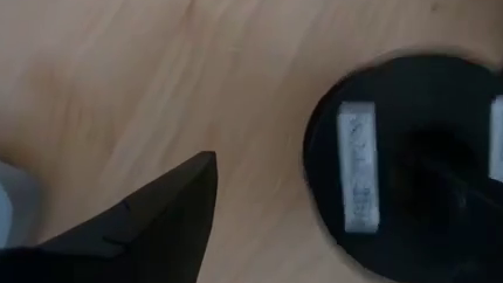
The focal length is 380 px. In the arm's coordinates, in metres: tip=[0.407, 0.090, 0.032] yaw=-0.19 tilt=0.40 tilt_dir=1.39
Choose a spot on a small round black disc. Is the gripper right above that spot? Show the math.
Small round black disc: at (429, 170)
Spot straight below the gripper: (314, 163)
Error right in the image: about 0.027 m
Error up in the image: about 0.001 m
Image right, in the arm's axes = (cos(yaw), sin(yaw)) = (cos(-0.19), sin(-0.19)) = (0.982, -0.189)
Image up, in the arm's axes = (-sin(yaw), cos(yaw)) = (0.189, 0.982)
Move = error right * image right + error up * image up = 0.027 * (0.982, -0.189) + 0.001 * (0.189, 0.982) = (0.027, -0.004) m
Target = tip + move = (0.407, 0.090) + (0.027, -0.004) = (0.434, 0.086) m
Distance to move = sqrt(0.027^2 + (-0.004)^2) = 0.027 m
Lined up (within 0.02 m)? 0.027 >= 0.02, so no
